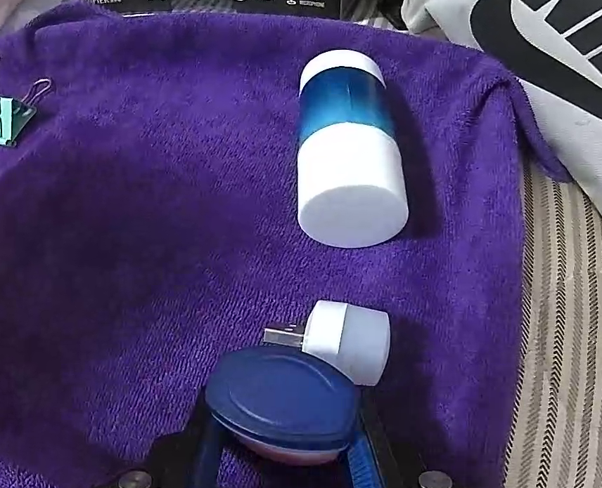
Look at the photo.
Input: What depth does the camera see the spot at pixel (x=147, y=259) at (cm)?
Output: about 15.2 cm
Input: Depth estimate for the spot at pixel (x=317, y=59), please. (Unit: cm)
Output: about 16.5 cm
Input: Out of the spot at pixel (x=55, y=79) and the spot at pixel (x=373, y=34), which one is the farther away?
Output: the spot at pixel (x=55, y=79)
Input: is the spot at pixel (x=383, y=486) closer than 3 cm to the camera
(Y/N)
Output: N
Input: Give the depth of the spot at pixel (x=316, y=101) relative to the camera. (Unit: cm)
Output: about 15.0 cm
Input: Give the 3D distance separating the spot at pixel (x=147, y=259) and the spot at pixel (x=383, y=486). (Unit: cm)
Output: about 11.6 cm
